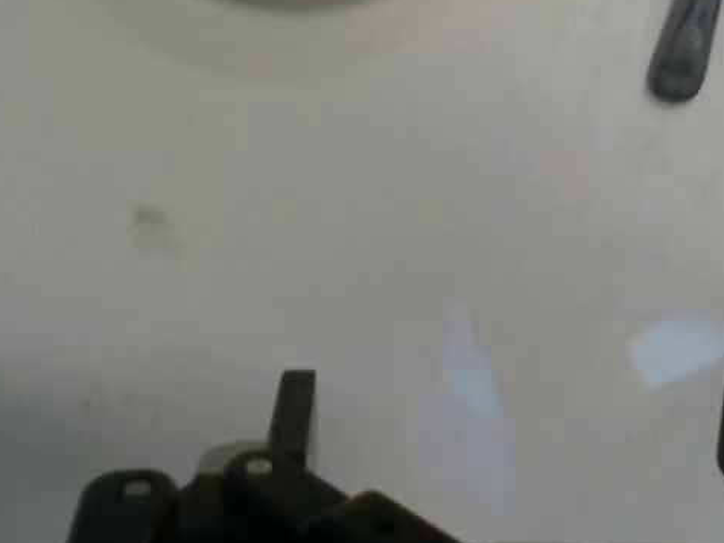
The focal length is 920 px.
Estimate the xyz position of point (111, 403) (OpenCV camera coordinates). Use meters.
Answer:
(-0.108, 0.057, 0.397)

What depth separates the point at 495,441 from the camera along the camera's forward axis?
0.41 metres

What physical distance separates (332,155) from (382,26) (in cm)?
5.9

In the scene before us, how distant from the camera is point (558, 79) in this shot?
40.1 cm

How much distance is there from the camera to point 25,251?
1.273 ft

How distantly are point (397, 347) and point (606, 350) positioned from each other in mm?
93

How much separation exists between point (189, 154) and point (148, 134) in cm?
1.9

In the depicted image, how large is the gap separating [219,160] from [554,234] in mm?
150

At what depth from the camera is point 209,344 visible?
39.8 centimetres

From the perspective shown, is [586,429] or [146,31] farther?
[586,429]

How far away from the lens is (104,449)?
39.8 cm

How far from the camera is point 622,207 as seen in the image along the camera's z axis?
40.8 centimetres

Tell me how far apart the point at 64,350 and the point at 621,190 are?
0.25 m

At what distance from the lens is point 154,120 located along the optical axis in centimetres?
38.7

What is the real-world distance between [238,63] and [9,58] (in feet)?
0.31

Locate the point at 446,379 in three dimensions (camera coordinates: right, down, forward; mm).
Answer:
(37, 48, 408)

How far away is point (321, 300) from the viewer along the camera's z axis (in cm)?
40.1

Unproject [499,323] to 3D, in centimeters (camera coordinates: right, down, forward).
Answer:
(6.1, 2.3, 40.8)

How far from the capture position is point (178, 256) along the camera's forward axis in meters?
0.39
